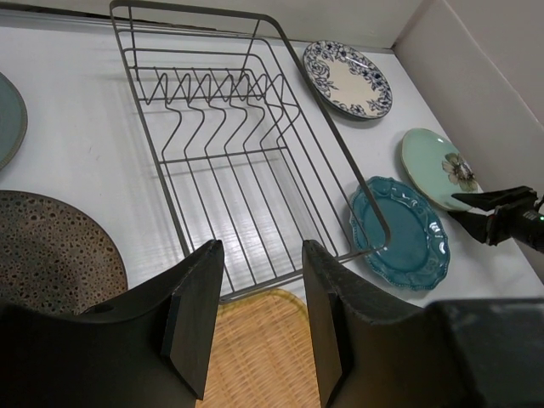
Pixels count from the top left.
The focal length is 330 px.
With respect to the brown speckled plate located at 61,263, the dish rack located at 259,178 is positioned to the right in the frame.
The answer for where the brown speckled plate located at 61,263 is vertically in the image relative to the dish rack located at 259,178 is down.
